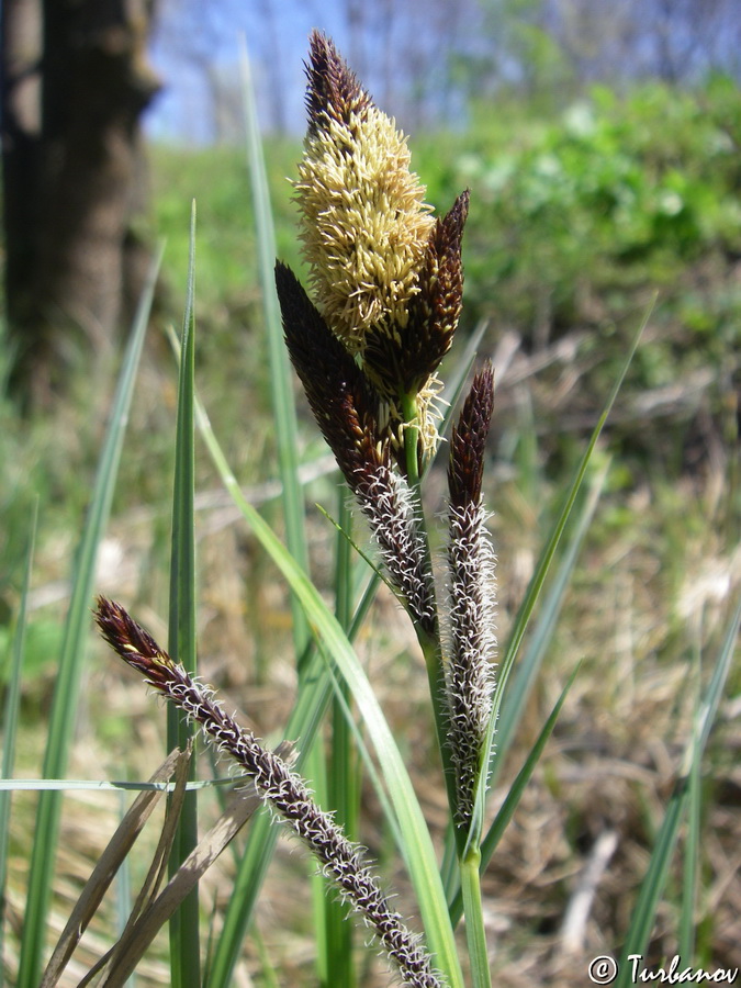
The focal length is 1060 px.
the cream flower spike at (357, 205) len: 39 mm
the cream flower spike at (357, 205) grip opening: 15 mm
direct distance the dark brown spike at (330, 382)–the cream flower spike at (357, 205): 21 mm
the grass blade at (535, 594) actual length: 74 mm
gripper opening for the dark brown spike at (330, 382): 7 mm
object width the bristly spike at (469, 594): 6 mm
the bristly spike at (469, 594) len: 56 mm
